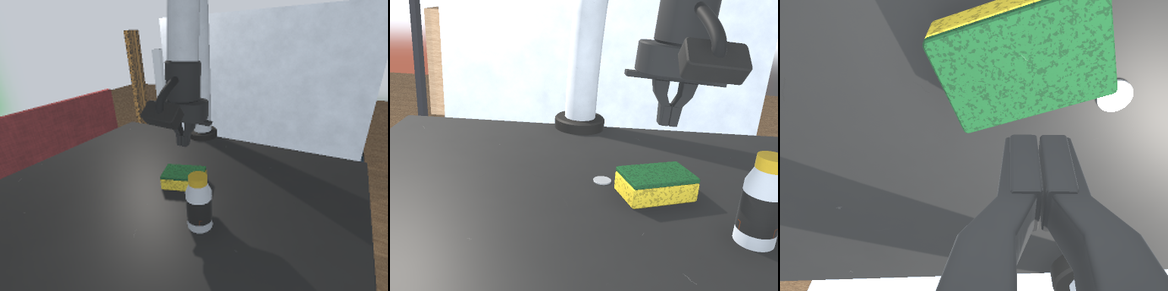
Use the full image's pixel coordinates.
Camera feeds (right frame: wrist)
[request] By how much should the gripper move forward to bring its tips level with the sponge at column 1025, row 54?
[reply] Approx. 6.3cm.
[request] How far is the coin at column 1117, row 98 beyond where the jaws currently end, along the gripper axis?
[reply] Around 9.5cm forward.
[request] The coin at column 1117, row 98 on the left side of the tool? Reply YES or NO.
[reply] NO
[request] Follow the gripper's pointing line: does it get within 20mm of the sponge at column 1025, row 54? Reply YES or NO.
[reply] YES
